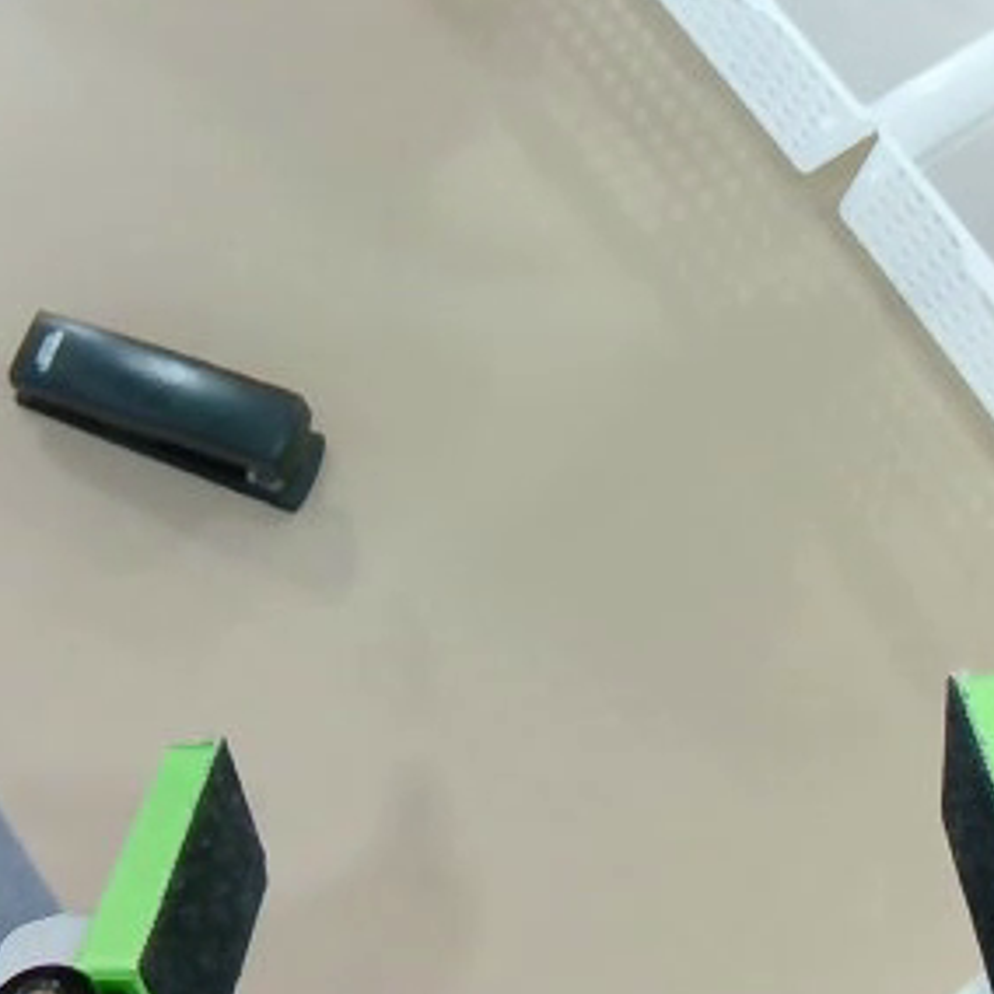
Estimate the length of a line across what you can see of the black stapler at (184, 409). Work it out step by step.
True span: about 11.9 cm
Endpoints: (23, 347), (319, 462)
Span in the image = sqrt((319 - 23)^2 + (462 - 347)^2) = 318 px
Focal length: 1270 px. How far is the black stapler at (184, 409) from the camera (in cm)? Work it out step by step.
Depth = focal length * true span / span in the image = 1270 * 11.9 / 318 = 47.5 cm
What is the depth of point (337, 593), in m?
0.476
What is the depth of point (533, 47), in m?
0.567
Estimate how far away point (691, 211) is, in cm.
55.2
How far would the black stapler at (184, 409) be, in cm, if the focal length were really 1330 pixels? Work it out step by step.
Depth = focal length * true span / span in the image = 1330 * 11.9 / 318 = 49.8 cm
